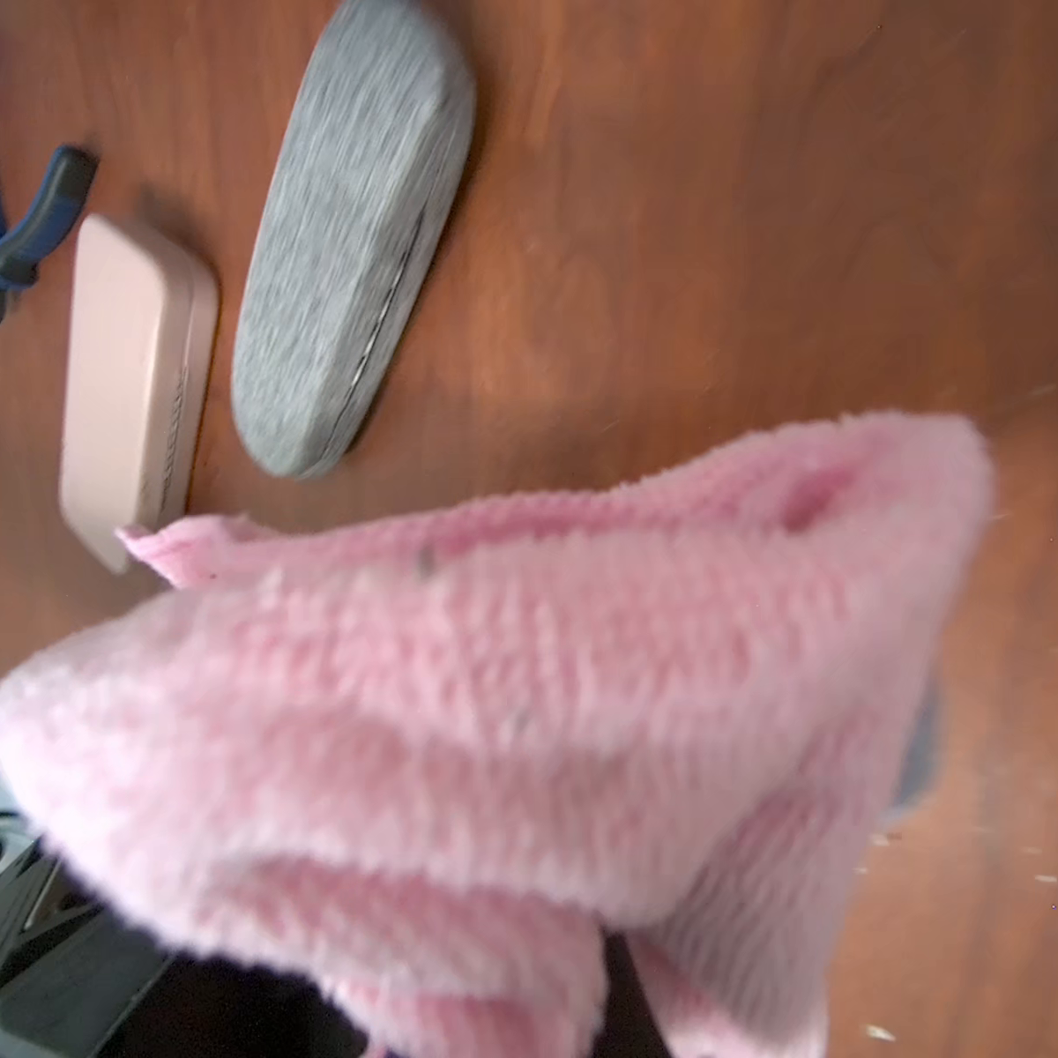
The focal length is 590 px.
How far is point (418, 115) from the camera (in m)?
0.179
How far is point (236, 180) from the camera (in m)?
0.254
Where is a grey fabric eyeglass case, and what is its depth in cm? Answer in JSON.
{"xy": [383, 112], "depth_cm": 18.2}
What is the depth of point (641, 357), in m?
0.188
